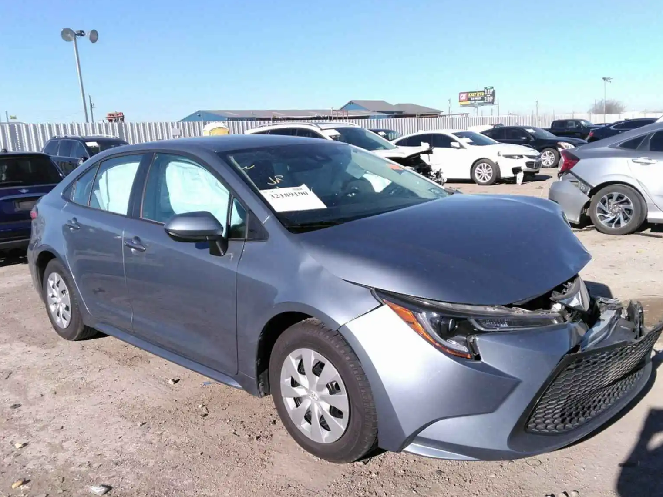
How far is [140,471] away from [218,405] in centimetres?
77

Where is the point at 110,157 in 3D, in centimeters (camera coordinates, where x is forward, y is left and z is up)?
(458, 168, 69)

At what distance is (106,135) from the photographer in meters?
22.6

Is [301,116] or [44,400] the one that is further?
[301,116]

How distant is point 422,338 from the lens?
102 inches

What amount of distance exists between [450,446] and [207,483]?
124 centimetres

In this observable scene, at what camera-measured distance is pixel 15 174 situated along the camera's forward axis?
8.35m

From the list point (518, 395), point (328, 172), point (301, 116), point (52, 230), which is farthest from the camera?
point (301, 116)

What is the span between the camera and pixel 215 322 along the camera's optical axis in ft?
11.1

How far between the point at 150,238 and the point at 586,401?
2.67 m

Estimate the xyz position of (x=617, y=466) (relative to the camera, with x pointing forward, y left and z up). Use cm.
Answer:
(290, -139, -106)

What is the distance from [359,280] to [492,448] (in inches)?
36.5

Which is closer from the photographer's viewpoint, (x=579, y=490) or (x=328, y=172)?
(x=579, y=490)

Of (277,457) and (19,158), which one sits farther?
(19,158)

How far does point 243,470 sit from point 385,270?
1288 millimetres

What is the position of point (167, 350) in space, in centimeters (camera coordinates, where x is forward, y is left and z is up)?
(385, 106, -66)

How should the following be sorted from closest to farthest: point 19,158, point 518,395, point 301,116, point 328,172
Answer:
point 518,395 < point 328,172 < point 19,158 < point 301,116

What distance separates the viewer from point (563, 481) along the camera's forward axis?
2.83 m

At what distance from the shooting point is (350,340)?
2711 mm

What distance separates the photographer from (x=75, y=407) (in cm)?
387

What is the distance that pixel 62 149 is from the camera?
1553 centimetres

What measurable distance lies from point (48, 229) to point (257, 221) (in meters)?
2.59

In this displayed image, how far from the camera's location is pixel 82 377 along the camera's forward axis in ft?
14.2
